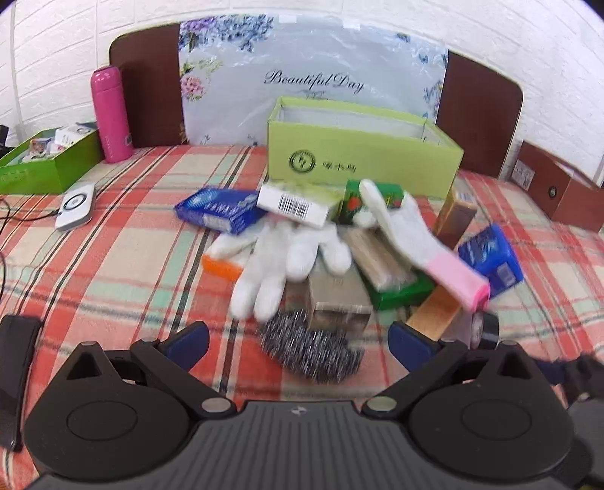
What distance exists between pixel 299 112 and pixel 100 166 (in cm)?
39.5

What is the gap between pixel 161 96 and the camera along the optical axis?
16.65 inches

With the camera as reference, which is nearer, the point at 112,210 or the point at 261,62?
the point at 112,210

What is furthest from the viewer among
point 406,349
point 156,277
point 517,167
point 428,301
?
point 517,167

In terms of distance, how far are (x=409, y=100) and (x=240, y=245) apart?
0.414m

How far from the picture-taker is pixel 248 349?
20.5cm

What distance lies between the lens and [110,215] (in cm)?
30.8

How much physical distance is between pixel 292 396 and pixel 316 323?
0.187 ft

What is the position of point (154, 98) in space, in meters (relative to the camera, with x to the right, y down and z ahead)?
(-0.275, -0.301, 0.424)

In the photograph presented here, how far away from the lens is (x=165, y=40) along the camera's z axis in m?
0.349

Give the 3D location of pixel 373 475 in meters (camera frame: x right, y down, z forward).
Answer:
(0.014, 0.040, 0.038)

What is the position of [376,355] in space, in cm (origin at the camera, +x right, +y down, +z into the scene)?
(6.2, 7.9, 20.6)

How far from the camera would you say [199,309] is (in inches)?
8.93

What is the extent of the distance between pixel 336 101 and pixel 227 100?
19.5 cm

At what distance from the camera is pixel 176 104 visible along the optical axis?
43.7cm

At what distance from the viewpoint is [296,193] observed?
0.260 m

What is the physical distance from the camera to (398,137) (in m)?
0.325

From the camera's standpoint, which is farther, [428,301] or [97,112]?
[97,112]

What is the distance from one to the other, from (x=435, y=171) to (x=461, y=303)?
225 millimetres

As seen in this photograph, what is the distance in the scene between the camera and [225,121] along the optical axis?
467 millimetres

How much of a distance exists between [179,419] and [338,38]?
513 mm

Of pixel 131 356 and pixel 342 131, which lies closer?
pixel 131 356

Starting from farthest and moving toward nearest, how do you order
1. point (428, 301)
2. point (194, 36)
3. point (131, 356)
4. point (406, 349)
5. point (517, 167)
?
point (517, 167) > point (194, 36) > point (428, 301) > point (406, 349) > point (131, 356)
